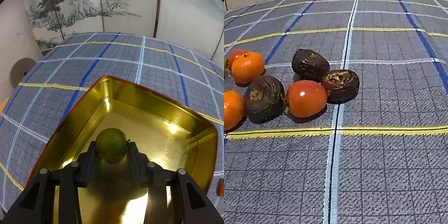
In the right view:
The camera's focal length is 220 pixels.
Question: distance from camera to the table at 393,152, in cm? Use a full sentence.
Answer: The distance from the camera to the table at 393,152 is 15.8 cm.

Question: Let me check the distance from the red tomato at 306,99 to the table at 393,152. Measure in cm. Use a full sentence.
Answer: The real-world distance between the red tomato at 306,99 and the table at 393,152 is approximately 8.0 cm.

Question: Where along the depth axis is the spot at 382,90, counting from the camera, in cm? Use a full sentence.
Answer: Judging by eye, the spot at 382,90 is 21.5 cm from the camera.

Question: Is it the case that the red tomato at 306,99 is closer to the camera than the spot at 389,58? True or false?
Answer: True.

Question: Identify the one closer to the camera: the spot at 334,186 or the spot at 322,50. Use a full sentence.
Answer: Between the spot at 334,186 and the spot at 322,50, the one closer to the camera is the spot at 334,186.

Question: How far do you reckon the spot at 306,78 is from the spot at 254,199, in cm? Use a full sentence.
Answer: The spot at 306,78 and the spot at 254,199 are 12.9 cm apart.

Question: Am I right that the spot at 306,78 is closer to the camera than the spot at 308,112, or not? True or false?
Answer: False.

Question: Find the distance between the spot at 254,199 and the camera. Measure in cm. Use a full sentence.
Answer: The spot at 254,199 has a depth from the camera of 14.1 cm.

